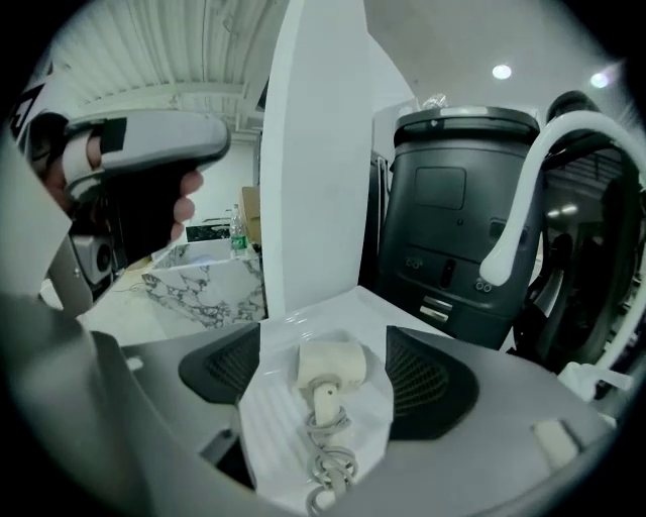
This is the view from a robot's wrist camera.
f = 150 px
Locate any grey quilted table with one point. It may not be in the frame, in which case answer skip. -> skip
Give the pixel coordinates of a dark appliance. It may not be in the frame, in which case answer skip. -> (x=459, y=203)
